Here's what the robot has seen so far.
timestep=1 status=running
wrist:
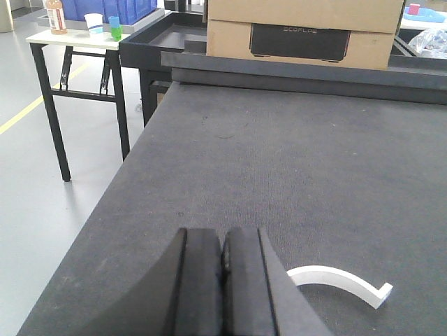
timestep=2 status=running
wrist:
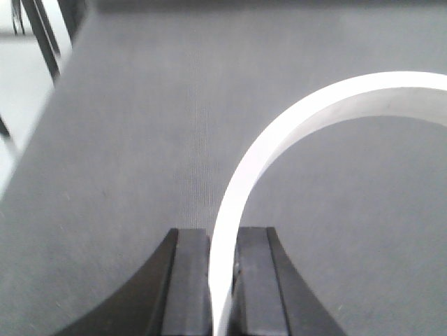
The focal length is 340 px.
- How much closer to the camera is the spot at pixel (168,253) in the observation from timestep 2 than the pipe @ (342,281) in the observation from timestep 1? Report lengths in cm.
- 31.0 cm
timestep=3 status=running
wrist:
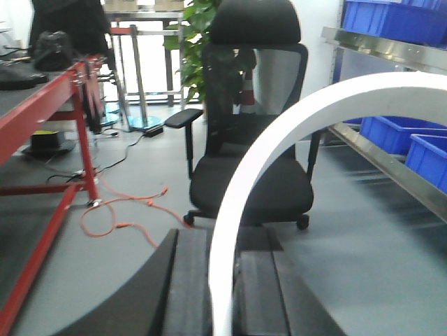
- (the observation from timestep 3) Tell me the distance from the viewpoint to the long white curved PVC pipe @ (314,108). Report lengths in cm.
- 11.1 cm
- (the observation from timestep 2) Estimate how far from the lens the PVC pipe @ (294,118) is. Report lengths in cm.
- 16.7 cm
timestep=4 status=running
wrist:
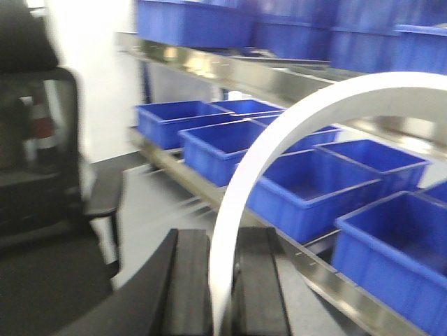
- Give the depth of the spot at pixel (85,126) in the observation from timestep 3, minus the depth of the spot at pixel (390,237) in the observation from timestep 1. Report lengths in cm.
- 133.2 cm
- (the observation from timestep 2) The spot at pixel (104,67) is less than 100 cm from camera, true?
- yep
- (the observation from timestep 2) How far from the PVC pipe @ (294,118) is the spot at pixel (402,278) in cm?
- 28.3 cm
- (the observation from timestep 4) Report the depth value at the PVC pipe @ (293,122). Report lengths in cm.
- 12.1 cm
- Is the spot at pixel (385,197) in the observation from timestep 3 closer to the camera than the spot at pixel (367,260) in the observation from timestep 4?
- nope
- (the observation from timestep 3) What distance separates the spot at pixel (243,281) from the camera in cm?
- 8.1 cm
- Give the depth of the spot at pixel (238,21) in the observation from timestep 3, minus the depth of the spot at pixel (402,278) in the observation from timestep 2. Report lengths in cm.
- 116.7 cm
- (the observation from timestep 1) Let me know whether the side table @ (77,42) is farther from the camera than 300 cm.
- nope
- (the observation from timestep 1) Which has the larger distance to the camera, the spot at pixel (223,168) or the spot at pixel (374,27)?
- the spot at pixel (374,27)
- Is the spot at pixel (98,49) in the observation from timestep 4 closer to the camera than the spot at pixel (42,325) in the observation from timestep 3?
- nope
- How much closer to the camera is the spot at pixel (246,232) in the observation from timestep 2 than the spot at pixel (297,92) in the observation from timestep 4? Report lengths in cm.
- 90.2 cm
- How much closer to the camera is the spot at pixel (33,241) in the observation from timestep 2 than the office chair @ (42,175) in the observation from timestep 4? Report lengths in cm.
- 54.0 cm
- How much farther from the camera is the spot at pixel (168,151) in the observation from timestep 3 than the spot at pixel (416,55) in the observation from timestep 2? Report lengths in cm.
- 193.4 cm
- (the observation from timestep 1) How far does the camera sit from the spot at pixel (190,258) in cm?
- 9.2 cm
